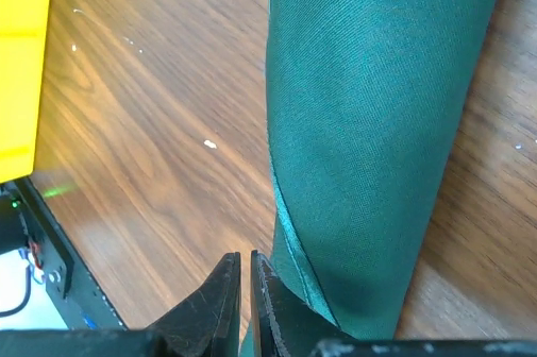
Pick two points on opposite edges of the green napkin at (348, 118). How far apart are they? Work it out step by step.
True size ≈ 5.9 cm
Edges: (267, 94), (450, 149)
Size in pixels = √((450 - 267)² + (149 - 94)²) = 191 px
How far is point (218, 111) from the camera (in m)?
0.208
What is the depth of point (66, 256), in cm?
41.7
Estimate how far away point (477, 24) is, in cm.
10.6
